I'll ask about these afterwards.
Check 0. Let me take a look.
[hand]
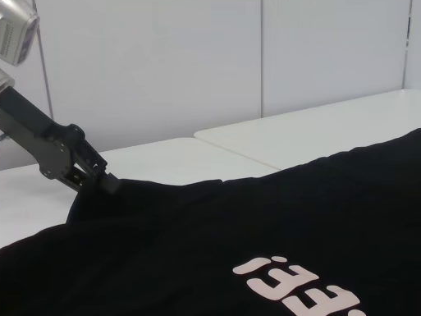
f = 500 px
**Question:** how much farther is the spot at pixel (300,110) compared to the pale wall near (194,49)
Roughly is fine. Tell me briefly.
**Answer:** 151 mm.

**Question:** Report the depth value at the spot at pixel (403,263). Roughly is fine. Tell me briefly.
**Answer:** Around 423 mm.

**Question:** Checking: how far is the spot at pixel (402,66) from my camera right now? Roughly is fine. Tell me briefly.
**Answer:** About 1153 mm from the camera.

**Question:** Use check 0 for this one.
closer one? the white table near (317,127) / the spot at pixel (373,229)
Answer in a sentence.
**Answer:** The spot at pixel (373,229) is closer to the camera.

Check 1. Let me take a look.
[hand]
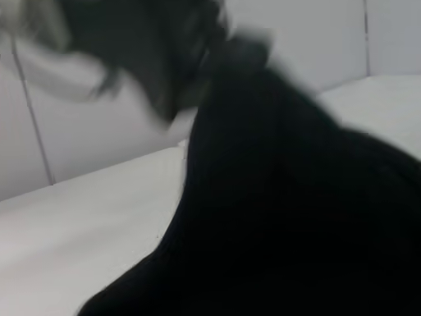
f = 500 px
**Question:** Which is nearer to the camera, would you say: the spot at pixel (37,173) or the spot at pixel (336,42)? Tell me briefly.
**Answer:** The spot at pixel (37,173), I think.

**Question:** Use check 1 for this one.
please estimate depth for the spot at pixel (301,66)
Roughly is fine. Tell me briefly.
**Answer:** Looks like 1109 mm.

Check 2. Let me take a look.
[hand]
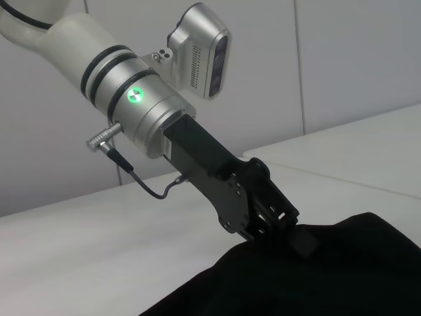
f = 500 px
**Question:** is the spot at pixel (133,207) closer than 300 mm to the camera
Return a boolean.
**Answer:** False

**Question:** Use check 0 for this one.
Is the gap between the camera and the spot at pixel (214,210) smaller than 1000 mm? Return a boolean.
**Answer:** True

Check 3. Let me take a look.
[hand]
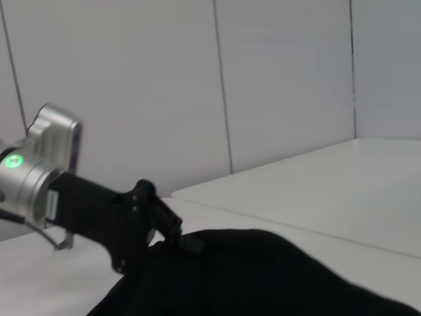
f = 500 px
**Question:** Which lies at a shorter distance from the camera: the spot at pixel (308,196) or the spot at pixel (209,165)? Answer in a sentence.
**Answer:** The spot at pixel (308,196) sits closer.

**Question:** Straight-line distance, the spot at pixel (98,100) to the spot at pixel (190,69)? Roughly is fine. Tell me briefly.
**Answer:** approx 198 mm

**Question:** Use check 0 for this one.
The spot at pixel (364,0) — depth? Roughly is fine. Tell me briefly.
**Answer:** Roughly 1038 mm.

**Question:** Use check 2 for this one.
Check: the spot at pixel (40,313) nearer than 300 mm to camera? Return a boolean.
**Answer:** False

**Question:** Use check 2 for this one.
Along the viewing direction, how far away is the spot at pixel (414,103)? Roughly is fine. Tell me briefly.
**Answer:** About 1174 mm from the camera.

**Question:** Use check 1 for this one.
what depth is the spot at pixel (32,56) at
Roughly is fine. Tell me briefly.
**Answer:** 804 mm.

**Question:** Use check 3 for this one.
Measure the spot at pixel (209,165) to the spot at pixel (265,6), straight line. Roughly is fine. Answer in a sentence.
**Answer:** I'd say 359 mm.

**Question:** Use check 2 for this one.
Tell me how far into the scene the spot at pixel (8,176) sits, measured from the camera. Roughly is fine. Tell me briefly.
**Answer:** Maybe 805 mm.

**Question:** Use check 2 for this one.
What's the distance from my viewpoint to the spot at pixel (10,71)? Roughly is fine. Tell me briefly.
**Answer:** Maybe 781 mm.

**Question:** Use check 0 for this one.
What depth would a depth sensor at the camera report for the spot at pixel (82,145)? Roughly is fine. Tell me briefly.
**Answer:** Depth: 563 mm.

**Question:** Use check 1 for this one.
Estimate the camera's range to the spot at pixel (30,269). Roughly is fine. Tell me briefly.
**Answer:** Estimated at 500 mm.

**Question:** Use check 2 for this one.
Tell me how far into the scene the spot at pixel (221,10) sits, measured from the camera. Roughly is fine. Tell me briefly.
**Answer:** 911 mm or so.

